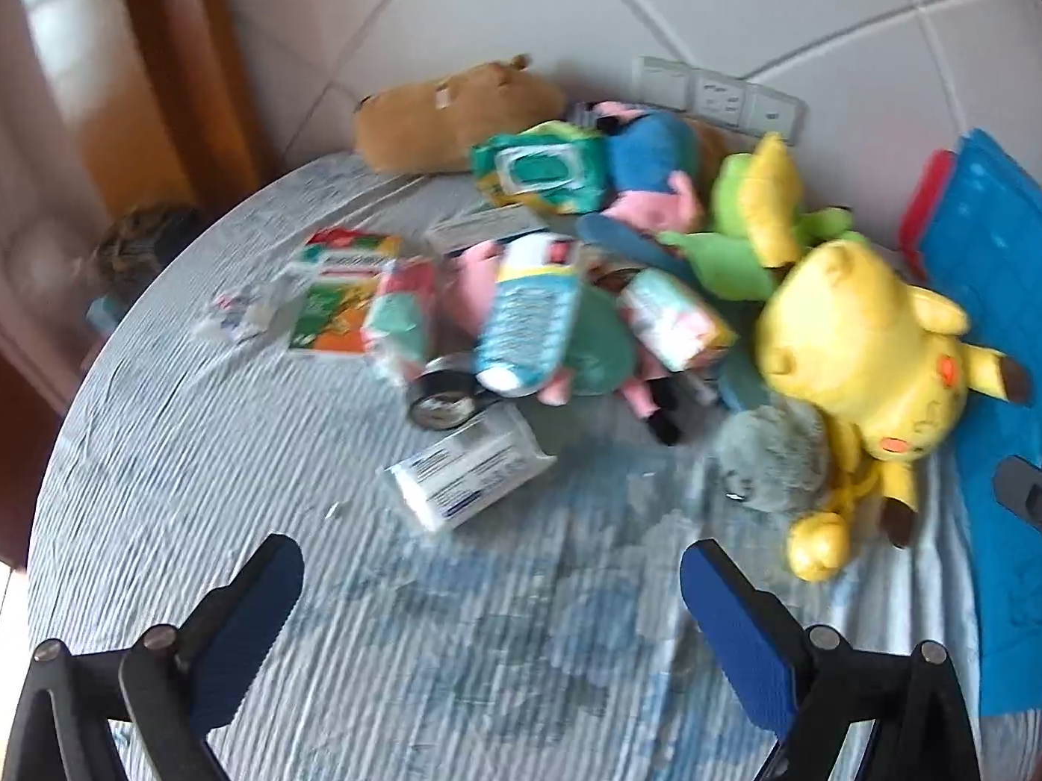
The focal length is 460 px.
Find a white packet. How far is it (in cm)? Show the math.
Location: (466, 475)
Endpoints: (406, 507), (531, 430)
Span in the image = sqrt((531 - 406)^2 + (507 - 430)^2) = 147 px
Real span ≈ 10.8 cm
Distance from the camera = focal length * real span / span in the image = 460 * 10.8 / 147 = 33.8 cm
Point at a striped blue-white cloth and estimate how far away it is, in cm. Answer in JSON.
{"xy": [310, 501], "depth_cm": 33.8}
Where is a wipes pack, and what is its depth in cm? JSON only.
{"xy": [541, 165], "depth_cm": 46.9}
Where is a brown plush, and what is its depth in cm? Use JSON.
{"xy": [458, 104], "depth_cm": 46.7}
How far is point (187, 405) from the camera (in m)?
0.393
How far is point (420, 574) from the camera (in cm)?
30.6
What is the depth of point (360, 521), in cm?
32.9
